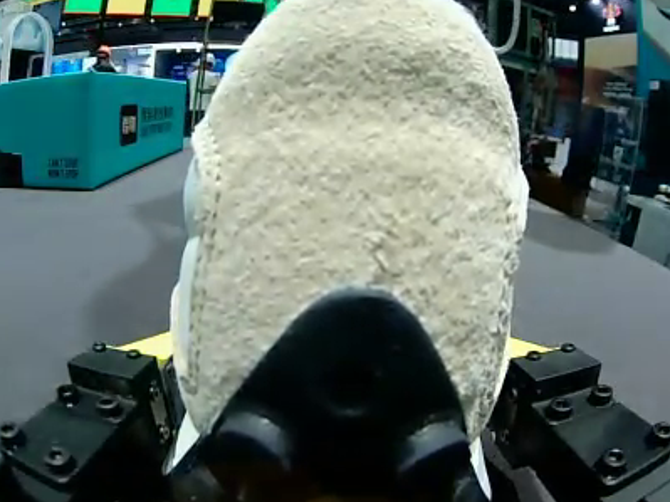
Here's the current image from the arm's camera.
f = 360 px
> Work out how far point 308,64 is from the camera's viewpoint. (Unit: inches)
2.1 inches, roughly.
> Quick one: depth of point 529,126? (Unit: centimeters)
Around 240.5 centimeters.
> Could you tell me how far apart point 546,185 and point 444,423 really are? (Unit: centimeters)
The distance is about 335.9 centimeters.
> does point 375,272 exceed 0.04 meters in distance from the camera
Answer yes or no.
Yes.
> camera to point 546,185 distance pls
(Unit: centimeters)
Point 546,185 sits about 276.6 centimeters away.
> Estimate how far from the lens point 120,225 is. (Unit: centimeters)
Its depth is about 26.0 centimeters.
